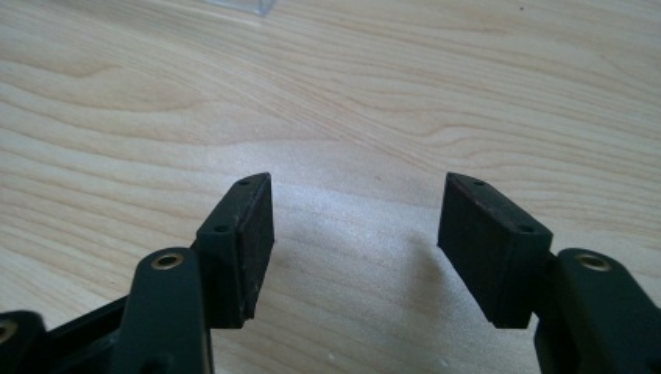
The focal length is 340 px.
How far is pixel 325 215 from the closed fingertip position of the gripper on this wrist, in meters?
0.015

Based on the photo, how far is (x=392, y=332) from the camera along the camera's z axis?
10.2cm

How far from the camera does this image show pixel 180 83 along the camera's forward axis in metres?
0.151

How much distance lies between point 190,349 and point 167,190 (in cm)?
9.1

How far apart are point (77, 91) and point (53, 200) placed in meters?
0.055

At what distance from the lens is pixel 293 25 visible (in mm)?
170

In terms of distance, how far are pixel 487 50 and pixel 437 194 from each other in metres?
0.086

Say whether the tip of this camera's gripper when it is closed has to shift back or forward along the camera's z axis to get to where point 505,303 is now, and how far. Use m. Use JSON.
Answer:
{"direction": "back", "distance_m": 0.040}

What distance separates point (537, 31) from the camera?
16.8 centimetres

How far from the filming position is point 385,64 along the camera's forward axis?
0.157 meters

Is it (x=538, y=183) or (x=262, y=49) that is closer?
(x=538, y=183)

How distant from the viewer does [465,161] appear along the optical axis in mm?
131

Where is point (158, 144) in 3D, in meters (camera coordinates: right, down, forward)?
(-0.068, -0.017, 0.135)

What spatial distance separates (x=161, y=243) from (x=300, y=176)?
0.176ft

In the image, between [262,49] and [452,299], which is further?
[262,49]

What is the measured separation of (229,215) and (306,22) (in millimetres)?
134

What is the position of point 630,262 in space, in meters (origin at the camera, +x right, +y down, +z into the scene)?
(0.102, 0.025, 0.112)

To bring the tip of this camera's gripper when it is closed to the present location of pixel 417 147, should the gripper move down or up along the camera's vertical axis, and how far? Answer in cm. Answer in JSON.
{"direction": "up", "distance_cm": 1.9}

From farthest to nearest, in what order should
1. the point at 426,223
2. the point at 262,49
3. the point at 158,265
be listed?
the point at 262,49, the point at 426,223, the point at 158,265

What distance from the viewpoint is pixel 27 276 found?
10.9cm

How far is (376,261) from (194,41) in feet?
0.448

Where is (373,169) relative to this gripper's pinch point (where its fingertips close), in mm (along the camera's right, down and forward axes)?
(9, -10, 19)

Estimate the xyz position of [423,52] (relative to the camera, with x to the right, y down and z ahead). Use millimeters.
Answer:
(47, -65, 161)

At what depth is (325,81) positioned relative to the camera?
0.151m

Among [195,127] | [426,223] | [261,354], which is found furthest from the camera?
[195,127]

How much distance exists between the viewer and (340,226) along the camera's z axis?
4.65 inches

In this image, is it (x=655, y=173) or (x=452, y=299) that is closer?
(x=452, y=299)
